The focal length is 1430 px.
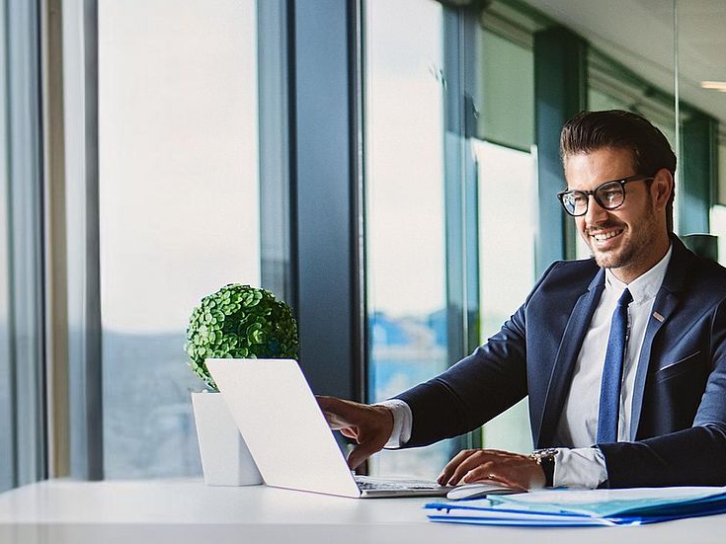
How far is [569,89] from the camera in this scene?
386 cm

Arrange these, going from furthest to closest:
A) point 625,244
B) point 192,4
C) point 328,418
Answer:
1. point 192,4
2. point 625,244
3. point 328,418

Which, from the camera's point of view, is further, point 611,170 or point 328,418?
point 611,170

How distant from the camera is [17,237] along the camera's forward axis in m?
2.74

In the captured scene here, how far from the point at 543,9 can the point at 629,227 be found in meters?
1.21

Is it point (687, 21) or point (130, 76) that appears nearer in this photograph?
point (130, 76)

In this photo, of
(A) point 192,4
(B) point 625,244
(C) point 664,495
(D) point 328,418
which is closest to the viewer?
(C) point 664,495

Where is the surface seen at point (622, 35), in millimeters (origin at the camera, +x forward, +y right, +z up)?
(3908, 678, 627)

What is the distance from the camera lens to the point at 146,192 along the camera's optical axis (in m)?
3.27

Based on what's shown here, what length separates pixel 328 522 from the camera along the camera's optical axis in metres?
1.60

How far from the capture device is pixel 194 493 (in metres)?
2.03

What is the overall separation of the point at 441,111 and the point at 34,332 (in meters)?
1.38

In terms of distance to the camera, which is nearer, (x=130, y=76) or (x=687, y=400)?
(x=687, y=400)

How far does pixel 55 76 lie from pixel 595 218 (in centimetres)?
113

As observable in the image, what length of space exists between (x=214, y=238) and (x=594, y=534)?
2055 mm

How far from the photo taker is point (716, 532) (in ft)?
4.98

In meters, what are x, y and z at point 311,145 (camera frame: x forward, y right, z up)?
(3.58, -0.13, 0.32)

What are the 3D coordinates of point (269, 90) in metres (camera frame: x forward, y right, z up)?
(3.53, -0.23, 0.45)

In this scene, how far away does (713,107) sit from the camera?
12.8 feet

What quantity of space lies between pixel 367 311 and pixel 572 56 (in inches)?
35.0

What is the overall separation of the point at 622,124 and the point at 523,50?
0.84 m

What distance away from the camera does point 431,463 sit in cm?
379

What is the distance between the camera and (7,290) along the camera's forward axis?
2.68 meters
